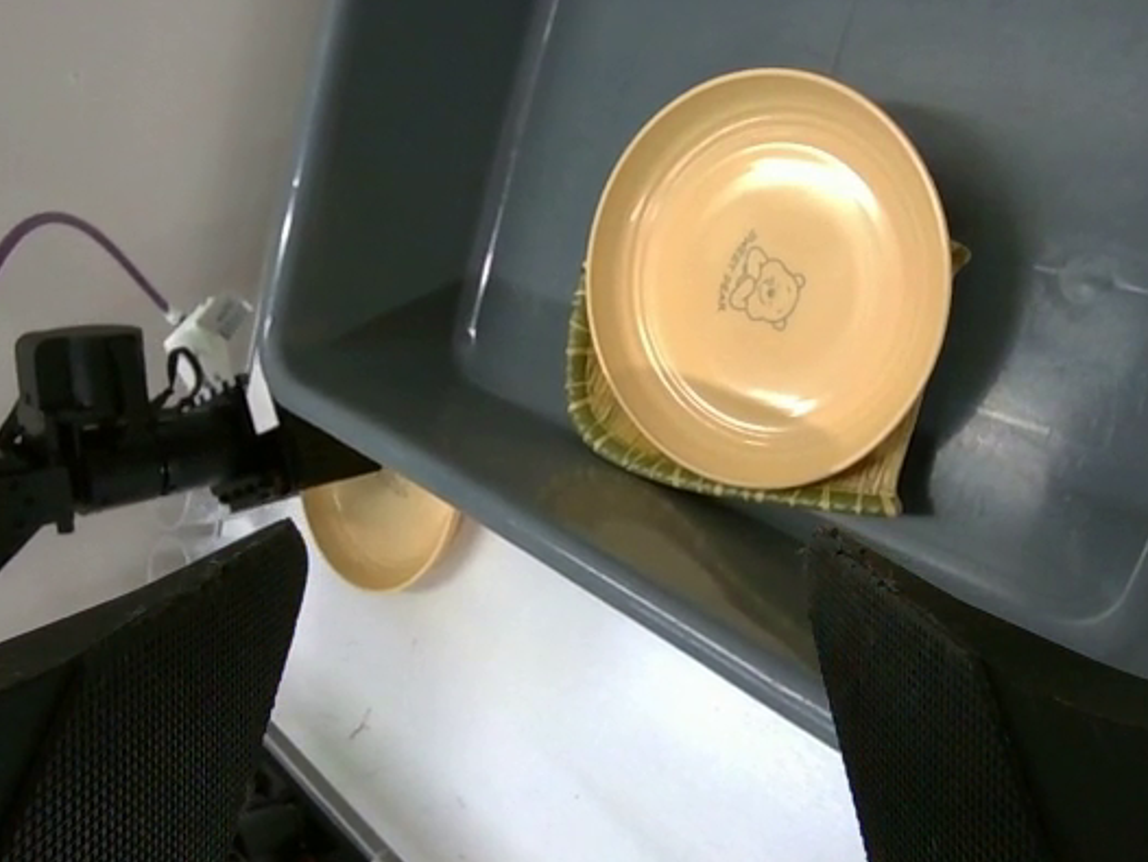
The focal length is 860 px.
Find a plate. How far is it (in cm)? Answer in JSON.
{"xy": [769, 249], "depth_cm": 41.5}
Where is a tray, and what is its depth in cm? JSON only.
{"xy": [1070, 62], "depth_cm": 37.6}
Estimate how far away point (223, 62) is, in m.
0.76
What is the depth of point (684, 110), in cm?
41.5
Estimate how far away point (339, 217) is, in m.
0.53
